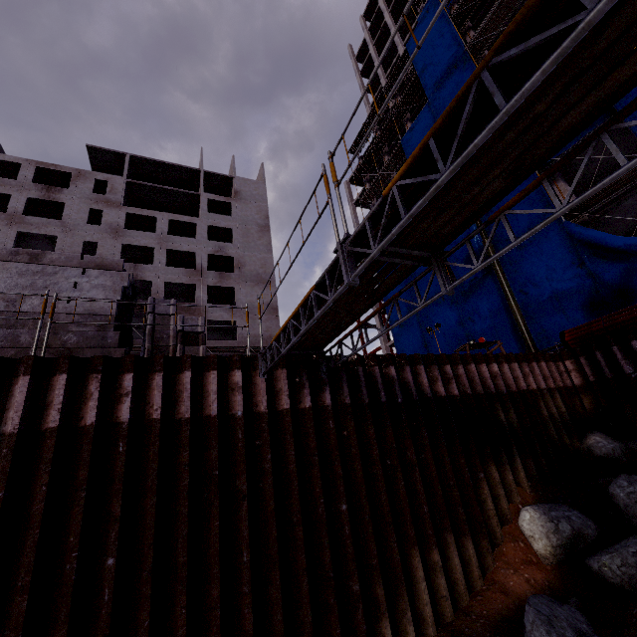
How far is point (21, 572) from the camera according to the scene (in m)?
4.40

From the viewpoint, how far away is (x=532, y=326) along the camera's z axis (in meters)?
18.5

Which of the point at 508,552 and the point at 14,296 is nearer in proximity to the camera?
the point at 14,296

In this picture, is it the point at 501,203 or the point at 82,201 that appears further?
the point at 82,201

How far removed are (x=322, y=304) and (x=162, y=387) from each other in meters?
3.51

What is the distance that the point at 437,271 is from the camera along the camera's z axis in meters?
4.27

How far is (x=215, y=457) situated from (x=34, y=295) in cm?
468

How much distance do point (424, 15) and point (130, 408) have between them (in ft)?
125

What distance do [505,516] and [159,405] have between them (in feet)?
27.9

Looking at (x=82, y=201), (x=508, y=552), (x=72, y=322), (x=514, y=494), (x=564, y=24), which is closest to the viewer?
(x=564, y=24)

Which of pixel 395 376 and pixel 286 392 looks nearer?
pixel 286 392

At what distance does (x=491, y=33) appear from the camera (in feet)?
76.2

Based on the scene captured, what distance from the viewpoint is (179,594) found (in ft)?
16.2

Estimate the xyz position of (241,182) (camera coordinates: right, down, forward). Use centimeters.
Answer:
(-1002, -1765, 4138)

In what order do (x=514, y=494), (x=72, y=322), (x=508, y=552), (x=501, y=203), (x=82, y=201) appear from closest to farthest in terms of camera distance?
(x=72, y=322) < (x=508, y=552) < (x=514, y=494) < (x=501, y=203) < (x=82, y=201)

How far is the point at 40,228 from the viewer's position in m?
29.2

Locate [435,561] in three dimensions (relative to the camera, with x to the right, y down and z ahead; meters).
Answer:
(2.47, 5.14, 6.72)

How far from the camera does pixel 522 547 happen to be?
7.29m

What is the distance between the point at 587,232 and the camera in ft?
52.1

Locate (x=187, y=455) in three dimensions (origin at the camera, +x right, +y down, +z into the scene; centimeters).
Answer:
(-236, 247, 574)

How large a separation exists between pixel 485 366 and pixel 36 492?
422 inches

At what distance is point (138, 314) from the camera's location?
2947 cm

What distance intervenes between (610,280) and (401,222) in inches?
716
